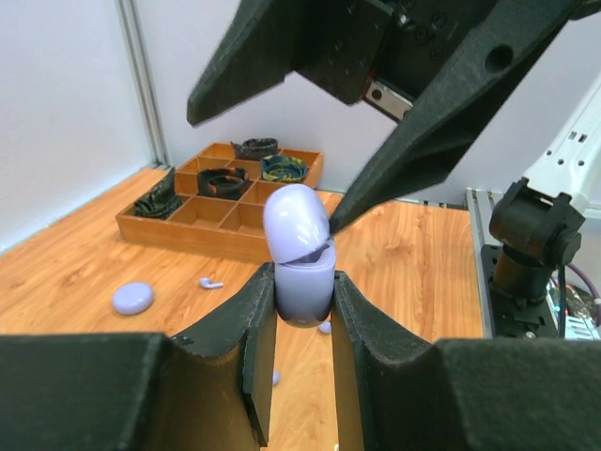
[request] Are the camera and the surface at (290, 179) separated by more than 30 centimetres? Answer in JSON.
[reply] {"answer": true}
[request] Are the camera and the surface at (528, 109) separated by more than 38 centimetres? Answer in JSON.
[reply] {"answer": true}
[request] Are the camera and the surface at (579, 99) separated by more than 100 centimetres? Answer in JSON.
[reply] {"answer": false}
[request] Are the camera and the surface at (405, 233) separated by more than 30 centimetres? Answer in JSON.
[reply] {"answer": true}
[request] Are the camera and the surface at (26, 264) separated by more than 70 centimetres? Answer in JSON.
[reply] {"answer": false}
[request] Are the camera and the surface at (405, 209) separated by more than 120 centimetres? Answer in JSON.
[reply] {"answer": false}
